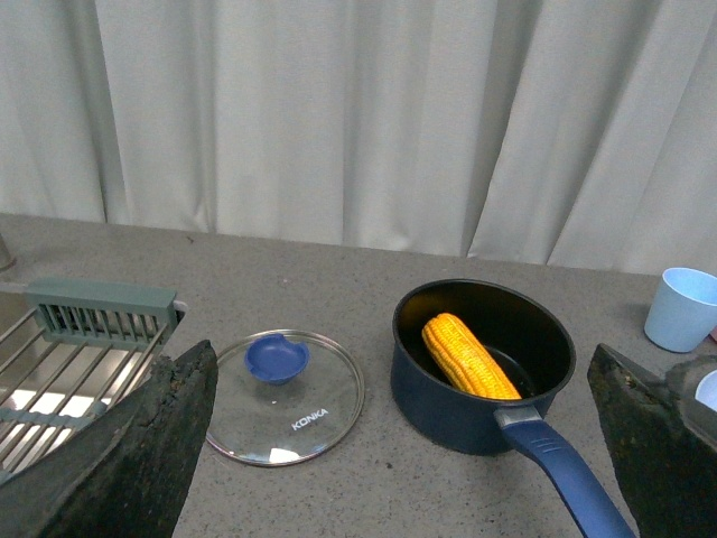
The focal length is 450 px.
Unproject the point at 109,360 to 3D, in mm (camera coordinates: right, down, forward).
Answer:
(-324, 110, 578)

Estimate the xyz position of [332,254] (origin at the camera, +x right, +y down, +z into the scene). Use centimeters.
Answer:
(-4.0, -3.2, 69.3)

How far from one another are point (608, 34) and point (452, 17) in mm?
193

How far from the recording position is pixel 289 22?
1.775ft

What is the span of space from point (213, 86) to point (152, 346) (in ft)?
1.160

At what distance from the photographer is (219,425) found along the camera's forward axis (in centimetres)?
42.2

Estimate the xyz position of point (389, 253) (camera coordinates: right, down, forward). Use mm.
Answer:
(49, -35, 707)

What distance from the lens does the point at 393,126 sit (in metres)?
0.614

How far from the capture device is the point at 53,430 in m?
0.488

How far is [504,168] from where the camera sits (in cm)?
60.4

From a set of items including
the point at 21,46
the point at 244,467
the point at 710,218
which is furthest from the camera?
the point at 710,218

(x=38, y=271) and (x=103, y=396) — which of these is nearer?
(x=103, y=396)

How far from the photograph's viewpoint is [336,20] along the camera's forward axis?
1.766 ft

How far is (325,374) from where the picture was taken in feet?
1.585

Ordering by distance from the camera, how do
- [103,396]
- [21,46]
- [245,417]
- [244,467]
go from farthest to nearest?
[21,46] > [103,396] > [245,417] > [244,467]

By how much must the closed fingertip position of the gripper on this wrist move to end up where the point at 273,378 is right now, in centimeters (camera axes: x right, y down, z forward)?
(-8.7, 7.4, 30.4)

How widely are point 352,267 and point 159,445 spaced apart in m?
0.594

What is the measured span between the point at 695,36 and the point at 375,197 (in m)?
0.425

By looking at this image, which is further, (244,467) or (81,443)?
(244,467)

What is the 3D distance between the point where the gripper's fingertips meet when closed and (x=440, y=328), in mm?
378

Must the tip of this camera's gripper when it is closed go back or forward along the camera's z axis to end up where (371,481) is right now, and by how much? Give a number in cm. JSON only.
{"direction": "forward", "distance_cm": 28.2}

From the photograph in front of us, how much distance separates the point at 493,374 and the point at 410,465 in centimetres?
11.1

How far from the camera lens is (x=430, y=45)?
54.1cm

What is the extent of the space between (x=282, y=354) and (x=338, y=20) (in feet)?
1.320

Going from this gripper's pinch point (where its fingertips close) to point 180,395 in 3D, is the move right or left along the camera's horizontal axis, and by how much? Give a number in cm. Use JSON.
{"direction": "left", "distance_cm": 4.2}

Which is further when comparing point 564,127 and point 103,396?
point 564,127

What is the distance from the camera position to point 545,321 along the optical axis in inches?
18.24
